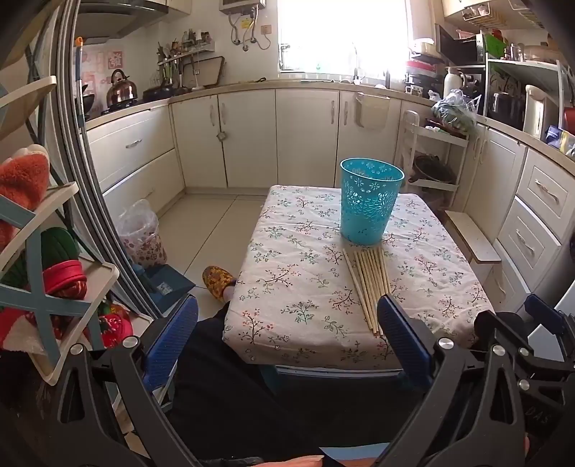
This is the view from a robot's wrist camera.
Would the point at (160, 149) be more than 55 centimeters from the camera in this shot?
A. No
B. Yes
B. Yes
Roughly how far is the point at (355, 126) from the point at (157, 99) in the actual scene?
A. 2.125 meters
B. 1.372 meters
B. 1.372 meters
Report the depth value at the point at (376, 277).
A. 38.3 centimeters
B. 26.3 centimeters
A. 38.3 centimeters
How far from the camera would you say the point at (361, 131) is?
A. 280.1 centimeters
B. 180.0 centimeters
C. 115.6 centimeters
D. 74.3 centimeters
C. 115.6 centimeters
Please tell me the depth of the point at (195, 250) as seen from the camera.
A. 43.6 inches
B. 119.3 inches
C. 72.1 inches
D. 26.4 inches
A. 43.6 inches
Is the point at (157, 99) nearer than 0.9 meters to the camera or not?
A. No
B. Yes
A. No
